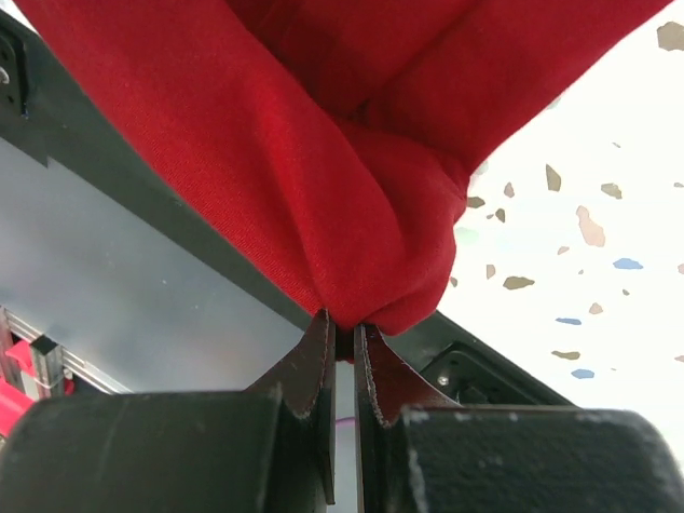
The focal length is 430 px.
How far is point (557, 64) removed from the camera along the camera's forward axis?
19.7cm

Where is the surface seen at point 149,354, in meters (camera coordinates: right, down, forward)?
(-0.258, 0.132, 0.568)

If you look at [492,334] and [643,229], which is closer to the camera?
[643,229]

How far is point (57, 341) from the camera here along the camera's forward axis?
0.672 metres

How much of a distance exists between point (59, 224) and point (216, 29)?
0.415 m

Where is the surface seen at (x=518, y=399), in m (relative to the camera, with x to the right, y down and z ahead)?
(0.014, 0.011, 0.033)

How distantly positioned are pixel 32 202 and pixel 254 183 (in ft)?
1.438

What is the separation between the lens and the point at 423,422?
3.2 centimetres

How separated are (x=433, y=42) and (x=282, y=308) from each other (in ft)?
0.858

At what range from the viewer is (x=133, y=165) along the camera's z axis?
361mm

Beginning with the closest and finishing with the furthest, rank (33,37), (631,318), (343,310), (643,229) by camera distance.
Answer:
1. (343,310)
2. (643,229)
3. (631,318)
4. (33,37)

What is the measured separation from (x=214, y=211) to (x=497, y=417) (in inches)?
4.95

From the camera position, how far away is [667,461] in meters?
0.030

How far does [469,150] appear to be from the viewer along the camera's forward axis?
237 millimetres

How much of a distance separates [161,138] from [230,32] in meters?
0.043

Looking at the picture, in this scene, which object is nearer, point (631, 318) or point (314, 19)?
point (314, 19)

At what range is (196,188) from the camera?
0.141m

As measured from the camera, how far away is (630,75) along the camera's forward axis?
0.197 metres

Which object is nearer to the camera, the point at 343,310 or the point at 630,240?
the point at 343,310

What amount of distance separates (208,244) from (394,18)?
0.253m

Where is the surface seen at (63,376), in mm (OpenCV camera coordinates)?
(-492, 211, 746)

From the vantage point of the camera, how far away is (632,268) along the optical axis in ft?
0.823

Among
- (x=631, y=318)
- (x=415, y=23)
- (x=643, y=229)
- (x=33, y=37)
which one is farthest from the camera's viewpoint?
(x=33, y=37)
